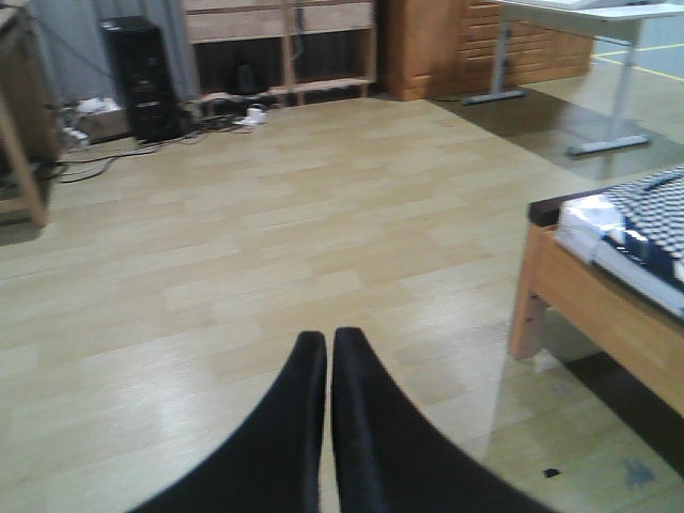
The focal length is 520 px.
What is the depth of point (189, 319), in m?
1.568
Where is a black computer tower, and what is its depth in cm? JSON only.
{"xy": [134, 42], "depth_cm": 261.7}
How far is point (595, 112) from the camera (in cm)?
314.4
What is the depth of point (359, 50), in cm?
356.3
